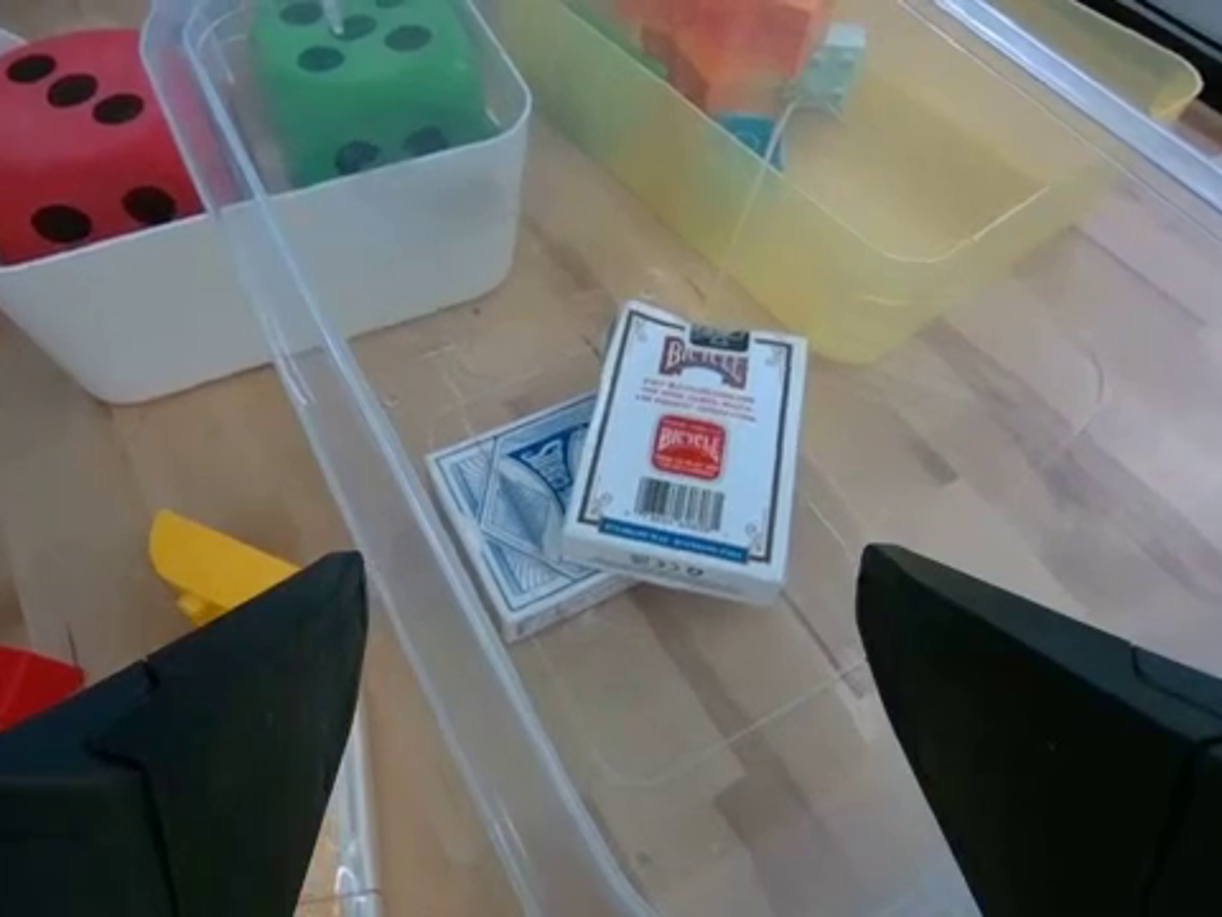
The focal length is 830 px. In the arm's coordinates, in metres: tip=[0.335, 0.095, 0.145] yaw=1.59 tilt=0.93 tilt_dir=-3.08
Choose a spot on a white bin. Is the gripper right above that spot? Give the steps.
White bin: at (329, 273)
Where the gripper would land: (619, 809)
Error right in the picture ≈ -0.098 m
Error up in the picture ≈ 0.170 m
Picture right, in the arm's axes = (cos(yaw), sin(yaw)) = (cos(1.59), sin(1.59)) = (-0.019, 1.000)
Picture up, in the arm's axes = (-sin(yaw), cos(yaw)) = (-1.000, -0.019)
Move = error right × picture right + error up × picture up = -0.098 × (-0.019, 1.000) + 0.170 × (-1.000, -0.019) = (-0.168, -0.101) m
Goal = tip + move = (0.335, 0.095) + (-0.168, -0.101) = (0.167, -0.006) m
Distance to move = √((-0.168)² + (-0.101)²) = 0.196 m
Lined up (within 0.02 m)? 0.196 ≥ 0.02, so no
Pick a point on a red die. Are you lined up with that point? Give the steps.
Red die: at (75, 146)
Where the gripper would land: (619, 809)
Error right in the picture ≈ -0.172 m
Error up in the picture ≈ 0.186 m
Picture right, in the arm's axes = (cos(yaw), sin(yaw)) = (cos(1.59), sin(1.59)) = (-0.019, 1.000)
Picture up, in the arm's axes = (-sin(yaw), cos(yaw)) = (-1.000, -0.019)
Move = error right × picture right + error up × picture up = -0.172 × (-0.019, 1.000) + 0.186 × (-1.000, -0.019) = (-0.183, -0.176) m
Goal = tip + move = (0.335, 0.095) + (-0.183, -0.176) = (0.152, -0.081) m
Distance to move = √((-0.183)² + (-0.176)²) = 0.254 m
Lined up (within 0.02 m)? 0.254 ≥ 0.02, so no
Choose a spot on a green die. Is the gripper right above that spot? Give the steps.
Green die: at (367, 52)
Where the gripper would land: (619, 809)
Error right in the picture ≈ -0.082 m
Error up in the picture ≈ 0.238 m
Picture right, in the arm's axes = (cos(yaw), sin(yaw)) = (cos(1.59), sin(1.59)) = (-0.019, 1.000)
Picture up, in the arm's axes = (-sin(yaw), cos(yaw)) = (-1.000, -0.019)
Move = error right × picture right + error up × picture up = -0.082 × (-0.019, 1.000) + 0.238 × (-1.000, -0.019) = (-0.236, -0.087) m
Goal = tip + move = (0.335, 0.095) + (-0.236, -0.087) = (0.099, 0.008) m
Distance to move = √((-0.236)² + (-0.087)²) = 0.252 m
Lined up (within 0.02 m)? 0.252 ≥ 0.02, so no
